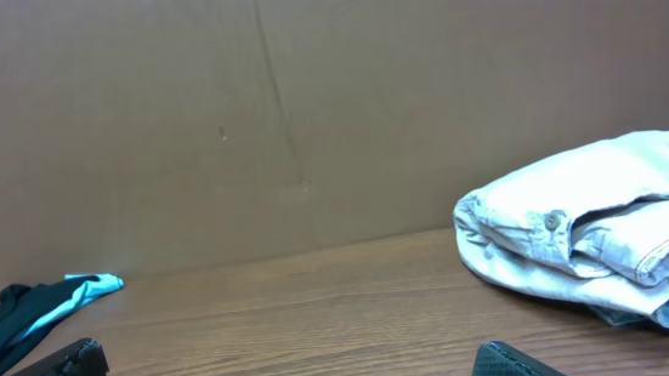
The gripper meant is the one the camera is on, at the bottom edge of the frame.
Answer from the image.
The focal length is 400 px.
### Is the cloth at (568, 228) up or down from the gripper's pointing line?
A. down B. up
A

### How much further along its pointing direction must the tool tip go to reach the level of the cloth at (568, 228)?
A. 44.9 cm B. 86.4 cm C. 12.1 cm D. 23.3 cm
D

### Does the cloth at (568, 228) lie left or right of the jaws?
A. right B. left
A

